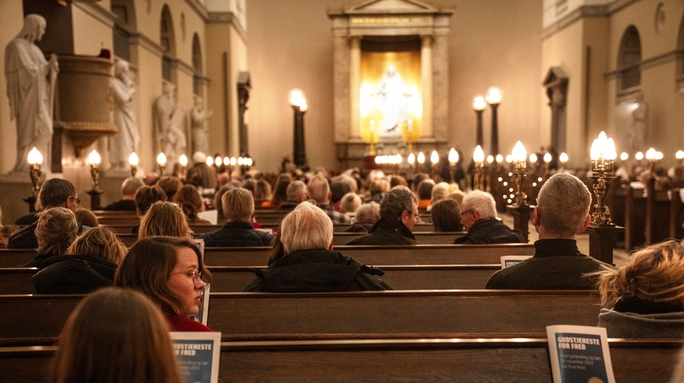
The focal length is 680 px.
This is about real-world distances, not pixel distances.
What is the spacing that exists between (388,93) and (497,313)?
68.2 ft

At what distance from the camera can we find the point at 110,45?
1273 cm

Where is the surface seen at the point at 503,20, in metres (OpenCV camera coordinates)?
(6.00, -6.36, 25.27)

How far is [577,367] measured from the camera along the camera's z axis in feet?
7.30

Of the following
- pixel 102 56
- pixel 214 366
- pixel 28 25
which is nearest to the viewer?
pixel 214 366

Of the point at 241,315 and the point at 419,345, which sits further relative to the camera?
the point at 241,315

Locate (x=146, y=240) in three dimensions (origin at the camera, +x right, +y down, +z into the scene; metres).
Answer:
(-0.67, 0.17, 2.33)

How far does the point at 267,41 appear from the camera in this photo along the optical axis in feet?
83.0

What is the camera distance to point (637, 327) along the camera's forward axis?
2510mm

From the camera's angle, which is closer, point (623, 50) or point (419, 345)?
point (419, 345)

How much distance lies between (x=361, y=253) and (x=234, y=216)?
3.42 ft

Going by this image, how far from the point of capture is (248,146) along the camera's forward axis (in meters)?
25.1

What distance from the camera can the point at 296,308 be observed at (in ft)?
10.6

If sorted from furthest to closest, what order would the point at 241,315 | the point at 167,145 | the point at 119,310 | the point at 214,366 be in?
the point at 167,145 > the point at 241,315 > the point at 214,366 > the point at 119,310

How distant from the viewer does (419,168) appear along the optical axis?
53.5 ft

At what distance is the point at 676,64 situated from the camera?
1639cm

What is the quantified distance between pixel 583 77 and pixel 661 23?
339 cm

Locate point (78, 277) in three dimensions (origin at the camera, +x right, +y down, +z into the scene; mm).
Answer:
(-1280, 417, 3299)

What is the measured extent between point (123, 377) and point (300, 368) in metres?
1.22

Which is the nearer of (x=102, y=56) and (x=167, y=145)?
(x=102, y=56)

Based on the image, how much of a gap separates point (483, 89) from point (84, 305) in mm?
25013

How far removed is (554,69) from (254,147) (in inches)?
430

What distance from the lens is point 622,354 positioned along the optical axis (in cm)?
240
